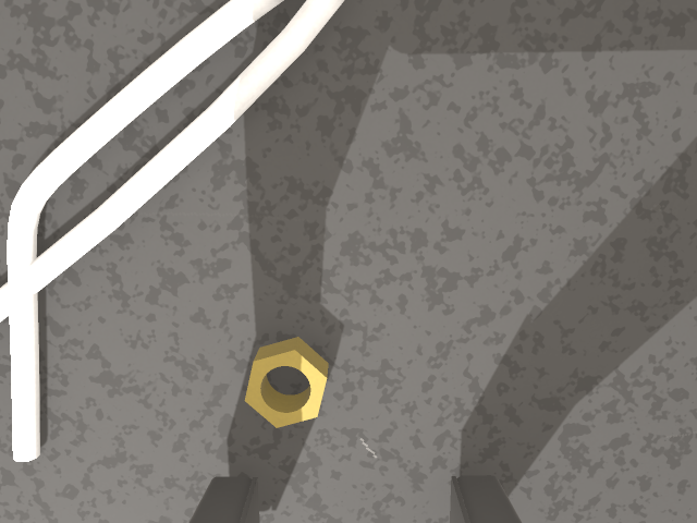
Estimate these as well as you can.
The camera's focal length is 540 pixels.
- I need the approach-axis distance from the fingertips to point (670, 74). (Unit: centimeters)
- 0.8 cm.
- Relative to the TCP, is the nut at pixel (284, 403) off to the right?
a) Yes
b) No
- b
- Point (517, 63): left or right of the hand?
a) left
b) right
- b
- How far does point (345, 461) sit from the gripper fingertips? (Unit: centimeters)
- 1.2 cm.
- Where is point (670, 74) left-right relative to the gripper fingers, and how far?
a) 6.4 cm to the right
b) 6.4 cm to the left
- a
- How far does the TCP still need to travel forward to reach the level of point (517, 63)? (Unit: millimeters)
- 8 mm.
